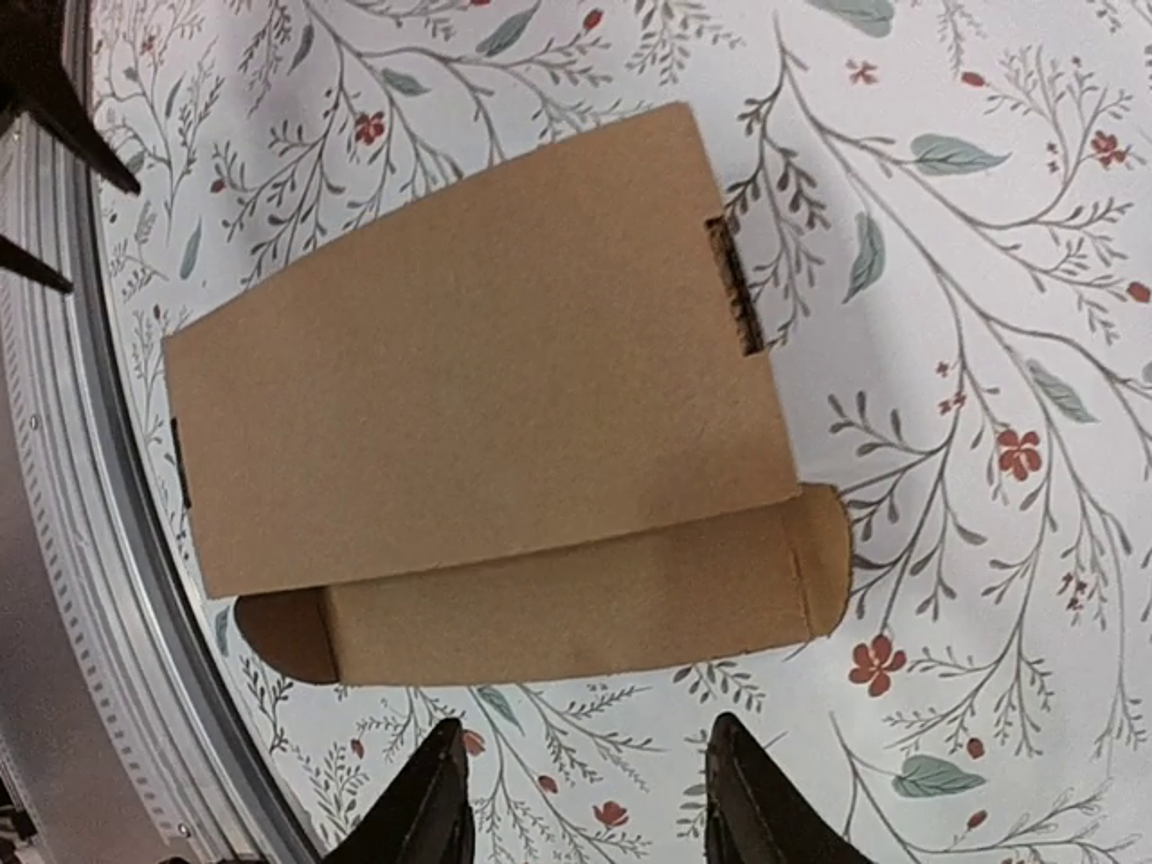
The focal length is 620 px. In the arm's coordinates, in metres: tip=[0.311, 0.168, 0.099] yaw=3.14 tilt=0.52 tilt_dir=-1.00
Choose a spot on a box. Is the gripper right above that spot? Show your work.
Box: at (481, 440)
Where the gripper would land: (669, 605)
Gap right in the image ≈ -0.035 m
Gap up in the image ≈ 0.050 m
Image right, in the arm's axes = (cos(yaw), sin(yaw)) = (cos(3.14), sin(3.14)) = (-1.000, 0.002)
Image up, in the arm's axes = (-sin(yaw), cos(yaw)) = (-0.002, -1.000)
Move = gap right × image right + gap up × image up = -0.035 × (-1.000, 0.002) + 0.050 × (-0.002, -1.000) = (0.035, -0.050) m
New position = tip + move = (0.311, 0.168) + (0.035, -0.050) = (0.346, 0.118) m
Length of the move = √(0.035² + (-0.050)²) = 0.061 m
Lined up (within 0.02 m)? 0.061 ≥ 0.02, so no
